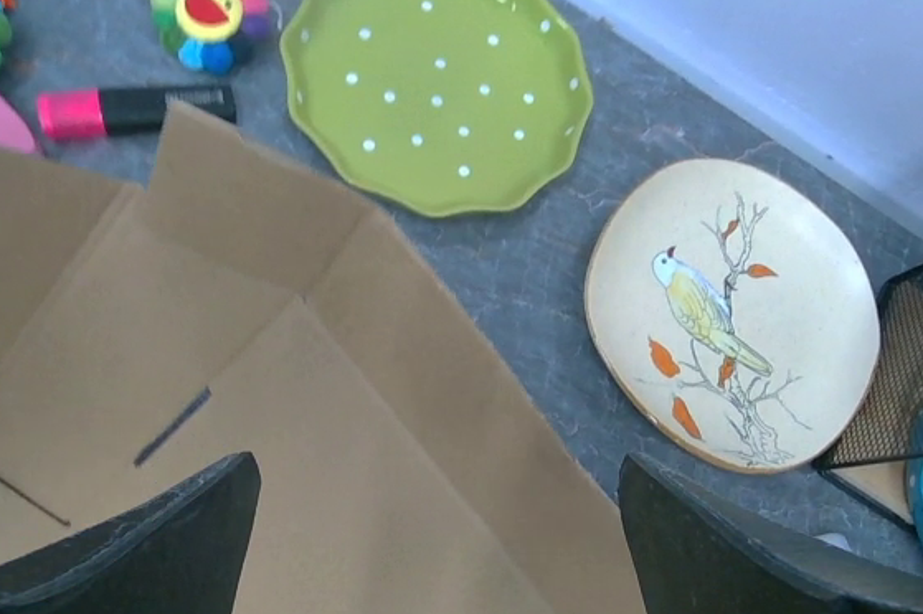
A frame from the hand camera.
Q1. Edge to edge, how wide is the bird plate at <732, 307>?
A1. Around 19.2 centimeters.

Q2. dist the thin cardboard at <104, 321> to the bird plate at <732, 307>?
A2. Around 36.0 centimeters.

Q3. distance from camera to the thin cardboard at <104, 321>?
A3. Around 24.0 centimeters.

Q4. What's the depth to the bird plate at <732, 307>?
A4. Around 41.6 centimeters.

